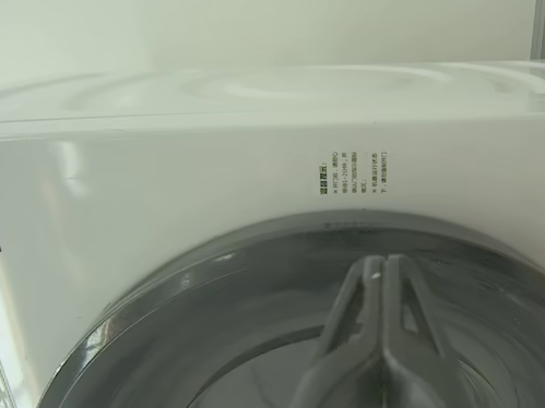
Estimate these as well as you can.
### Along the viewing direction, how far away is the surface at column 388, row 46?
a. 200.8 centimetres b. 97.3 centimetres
b.

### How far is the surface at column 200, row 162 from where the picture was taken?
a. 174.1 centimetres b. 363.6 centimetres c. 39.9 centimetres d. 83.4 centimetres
c.

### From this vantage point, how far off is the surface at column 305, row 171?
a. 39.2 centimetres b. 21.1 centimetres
a.

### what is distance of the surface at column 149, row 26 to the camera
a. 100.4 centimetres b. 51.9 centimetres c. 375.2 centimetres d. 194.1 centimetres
a.

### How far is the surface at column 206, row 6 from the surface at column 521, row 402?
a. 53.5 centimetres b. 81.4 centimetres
b.

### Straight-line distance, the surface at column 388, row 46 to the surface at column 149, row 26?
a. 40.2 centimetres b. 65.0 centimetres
a.

